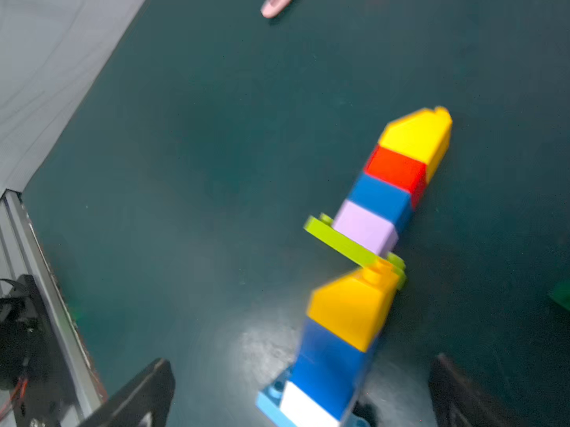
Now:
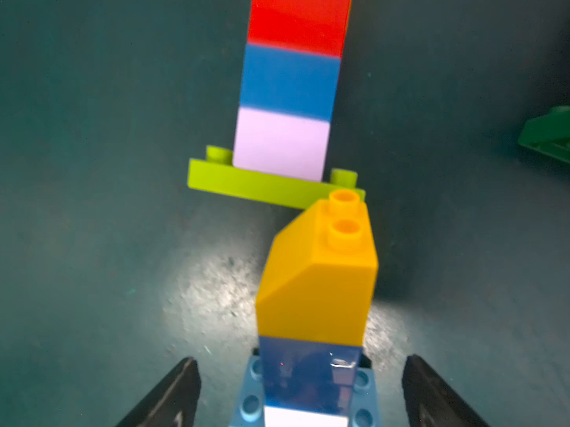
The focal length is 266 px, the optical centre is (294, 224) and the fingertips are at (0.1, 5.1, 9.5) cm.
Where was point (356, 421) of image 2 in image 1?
out of view
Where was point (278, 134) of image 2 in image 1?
[362, 220]
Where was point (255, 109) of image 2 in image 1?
[355, 203]
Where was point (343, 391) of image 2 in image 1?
[345, 398]
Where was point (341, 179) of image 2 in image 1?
[392, 259]
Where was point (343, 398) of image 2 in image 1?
[343, 409]
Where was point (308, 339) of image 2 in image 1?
[334, 332]
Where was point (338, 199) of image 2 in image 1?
[380, 262]
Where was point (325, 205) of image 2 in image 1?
[372, 263]
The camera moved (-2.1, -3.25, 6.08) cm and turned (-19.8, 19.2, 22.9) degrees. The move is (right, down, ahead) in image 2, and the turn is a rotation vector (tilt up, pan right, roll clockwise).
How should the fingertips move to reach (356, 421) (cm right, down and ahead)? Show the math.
Match in image 1: out of view, so can't triangulate
Estimated depth ≈ 10.8 cm
Right of the camera ≈ 2.5 cm
Down from the camera ≈ 7.5 cm
From the fingertips = (right, down, depth) − fingertips = (2.5, 7.5, 10.8) − (0.1, 5.1, 9.5) = (2.4, 2.4, 1.3) cm
Is that point where the fingertips would close? no
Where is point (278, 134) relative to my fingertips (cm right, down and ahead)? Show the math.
Match in image 1: (362, 220)
Lens distortion: small
Corrected for the turn = (362, 220) rotated by (19.8, -19.2, -22.9) degrees = (248, 117)
Parallax in x = 248 − 278 = -30 px
Pixels from centre = 248 − 294 = -46 px
Depth = (focal length × move right − pixels from centre × move ahead) / parallax = (266 × (-2.1) − (-46) × 6.08) / (-30) = (-558.6 − (-279.68)) / (-30) = -278.92 / (-30) = 9.3 cm
Right of the camera ≈ -0.6 cm
Down from the camera ≈ -2.9 cm
From the fingertips = (right, down, depth) − fingertips = (-0.6, -2.9, 9.3) − (0.1, 5.1, 9.5) = (-0.7, -8.0, -0.2) cm
Is that point where the fingertips would close? no
